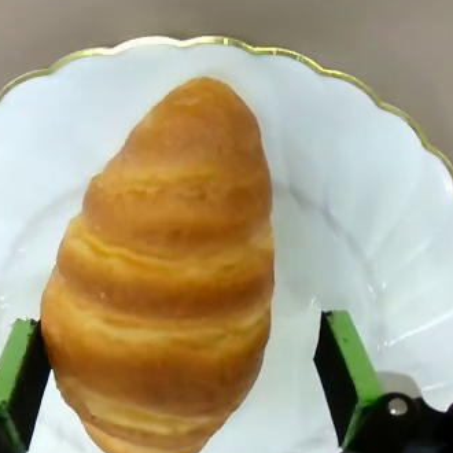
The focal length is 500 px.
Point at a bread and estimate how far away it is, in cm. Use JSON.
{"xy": [166, 265], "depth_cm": 11.9}
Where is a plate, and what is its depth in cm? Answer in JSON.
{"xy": [378, 223], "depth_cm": 14.3}
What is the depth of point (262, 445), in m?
0.180
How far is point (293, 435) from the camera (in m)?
0.177
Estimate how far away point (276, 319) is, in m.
0.161
